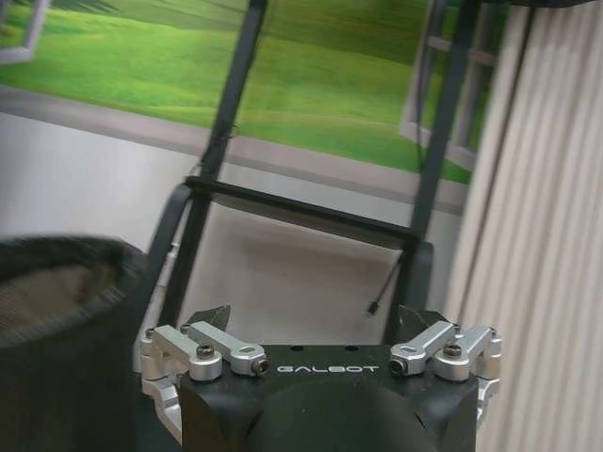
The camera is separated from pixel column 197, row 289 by 100.6 cm.
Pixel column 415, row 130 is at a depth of 96.9 cm.
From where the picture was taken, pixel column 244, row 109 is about 103.7 cm away.
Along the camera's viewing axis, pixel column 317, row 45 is 102.6 cm out.
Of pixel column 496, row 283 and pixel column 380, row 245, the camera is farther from pixel column 380, row 245.
